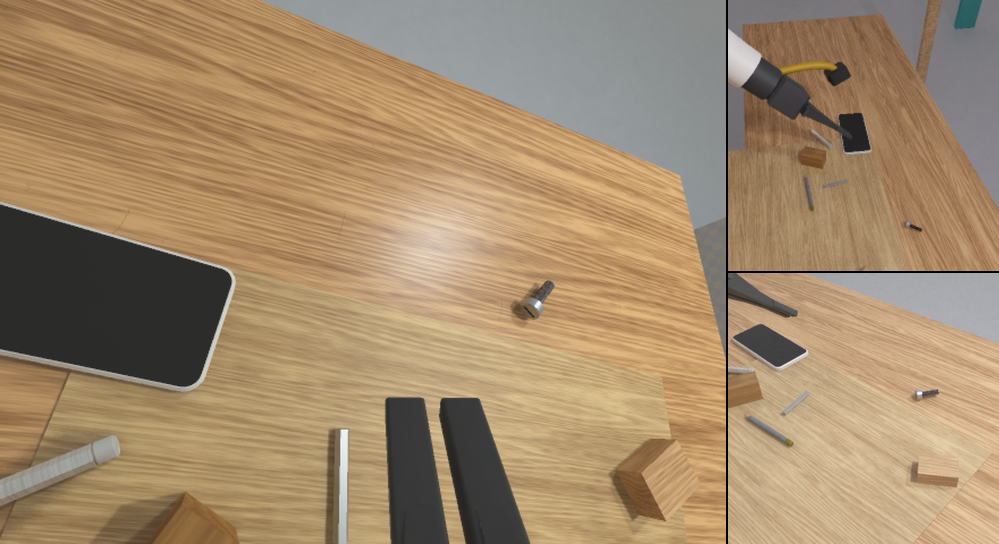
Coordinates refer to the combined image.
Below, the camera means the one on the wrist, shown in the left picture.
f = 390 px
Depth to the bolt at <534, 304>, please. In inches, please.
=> 11.1 in from the camera.
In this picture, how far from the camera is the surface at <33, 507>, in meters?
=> Estimated at 0.165 m.
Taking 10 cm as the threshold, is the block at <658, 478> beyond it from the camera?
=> yes
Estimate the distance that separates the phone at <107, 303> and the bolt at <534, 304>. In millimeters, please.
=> Around 264 mm, point to point.
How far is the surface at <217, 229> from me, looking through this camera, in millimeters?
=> It's about 234 mm away.
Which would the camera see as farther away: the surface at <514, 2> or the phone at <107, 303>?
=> The surface at <514, 2> is deeper.
